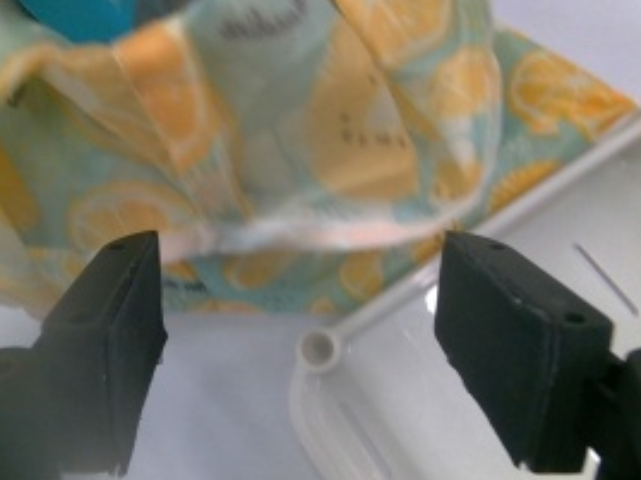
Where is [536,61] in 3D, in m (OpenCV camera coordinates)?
(0.086, -0.072, 0.221)

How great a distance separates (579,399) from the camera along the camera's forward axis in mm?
76

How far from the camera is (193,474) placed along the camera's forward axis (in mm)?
223

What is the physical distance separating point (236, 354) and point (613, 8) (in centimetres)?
23.7

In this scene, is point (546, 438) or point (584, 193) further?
point (584, 193)

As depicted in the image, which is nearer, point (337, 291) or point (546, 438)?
point (546, 438)

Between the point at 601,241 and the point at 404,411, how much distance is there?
0.356 ft

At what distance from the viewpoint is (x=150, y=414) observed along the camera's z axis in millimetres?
230

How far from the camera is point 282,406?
0.745ft

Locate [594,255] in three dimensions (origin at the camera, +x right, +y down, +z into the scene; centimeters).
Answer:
(11.2, 0.6, 23.2)

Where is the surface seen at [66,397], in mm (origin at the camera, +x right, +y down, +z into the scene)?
(-34, 21, 66)

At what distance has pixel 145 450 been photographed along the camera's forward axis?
0.744ft

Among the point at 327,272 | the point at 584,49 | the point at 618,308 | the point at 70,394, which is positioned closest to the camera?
the point at 70,394

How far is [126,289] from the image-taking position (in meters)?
0.078

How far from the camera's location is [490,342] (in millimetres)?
87

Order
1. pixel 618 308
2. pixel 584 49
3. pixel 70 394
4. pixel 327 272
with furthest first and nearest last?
pixel 584 49 → pixel 618 308 → pixel 327 272 → pixel 70 394

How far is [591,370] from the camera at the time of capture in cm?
7.5

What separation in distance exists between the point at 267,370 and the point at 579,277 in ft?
0.449

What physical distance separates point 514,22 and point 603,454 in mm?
236

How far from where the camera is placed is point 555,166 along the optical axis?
0.208m

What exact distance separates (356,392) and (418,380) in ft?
0.087

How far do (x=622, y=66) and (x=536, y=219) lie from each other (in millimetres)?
85

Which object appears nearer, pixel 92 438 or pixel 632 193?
pixel 92 438
